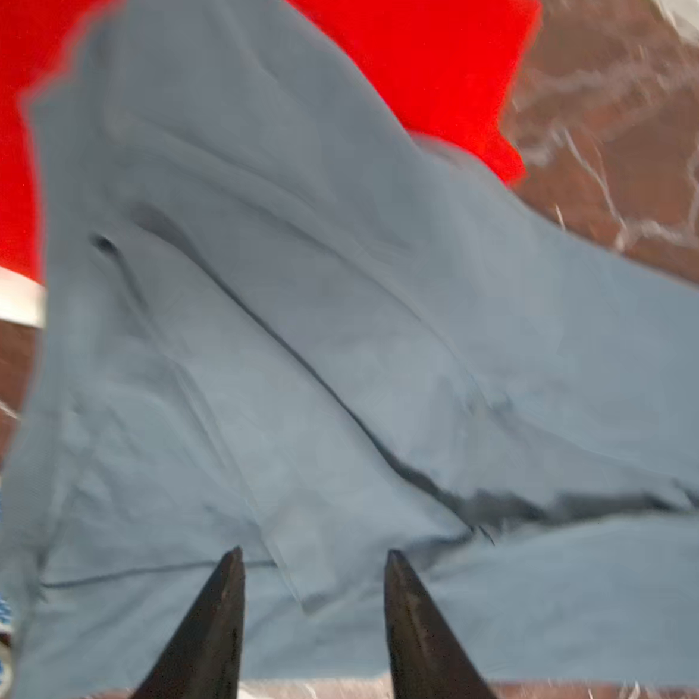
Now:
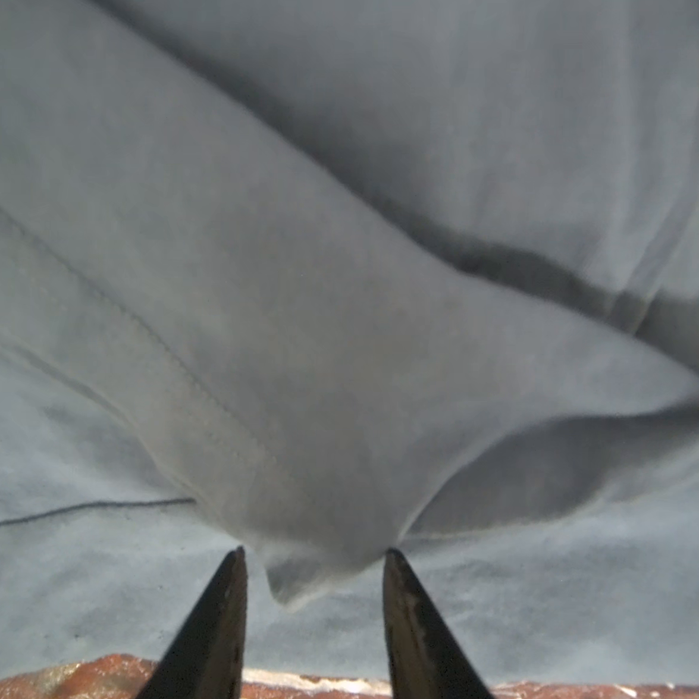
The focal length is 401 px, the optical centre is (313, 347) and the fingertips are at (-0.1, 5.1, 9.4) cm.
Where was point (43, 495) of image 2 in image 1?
[181, 554]
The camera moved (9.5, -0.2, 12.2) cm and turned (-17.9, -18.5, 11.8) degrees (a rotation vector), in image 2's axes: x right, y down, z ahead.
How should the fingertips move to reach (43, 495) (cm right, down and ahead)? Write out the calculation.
Same point in image 1: (181, 554)
Lens distortion: small
Corrected for the turn = (181, 554) rotated by (17.9, 18.5, -11.8) degrees = (348, 416)
Disparity in x = 348 - 43 = 305 px
Pixels from centre = 348 - 313 = 35 px
Depth = (focal length * move right - pixels from centre * move ahead) / disparity = (401 * 9.5 - 35 * 12.2) / 305 = (3809.5 - 427) / 305 = 3382.5 / 305 = 11.1 cm
Right of the camera: about -7.5 cm
Down from the camera: about 3.8 cm
From the fingertips = (right, down, depth) - fingertips = (-7.5, 3.8, 11.1) - (-0.1, 5.1, 9.4) = (-7.4, -1.3, 1.7) cm
Between the fingers? no
